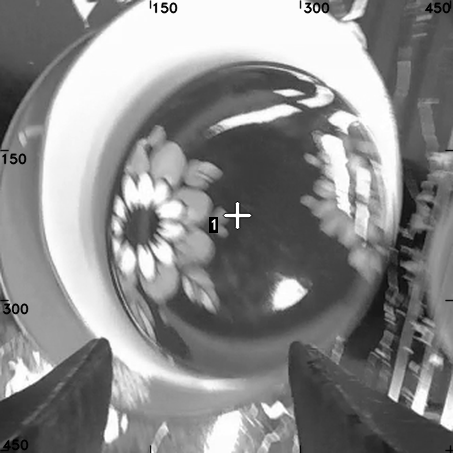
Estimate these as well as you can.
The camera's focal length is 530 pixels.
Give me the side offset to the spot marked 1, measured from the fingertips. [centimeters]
right 1.4
